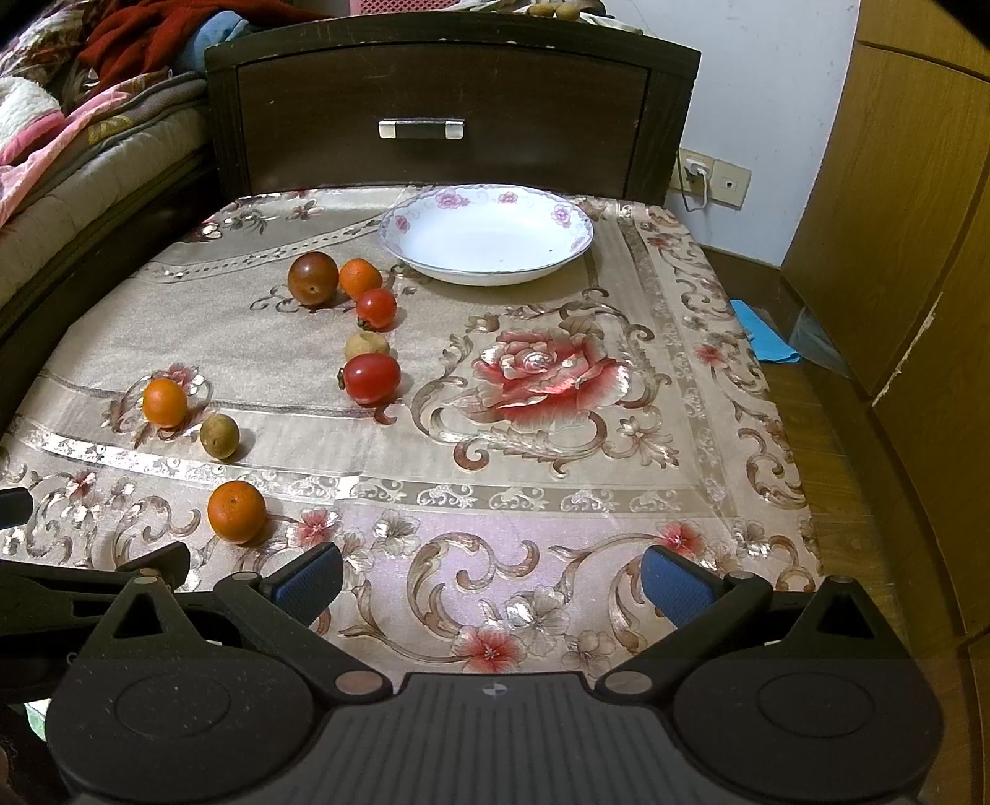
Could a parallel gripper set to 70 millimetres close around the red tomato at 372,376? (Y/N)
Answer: Y.
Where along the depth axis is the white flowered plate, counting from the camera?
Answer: 395 millimetres.
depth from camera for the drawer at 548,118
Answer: 389 millimetres.
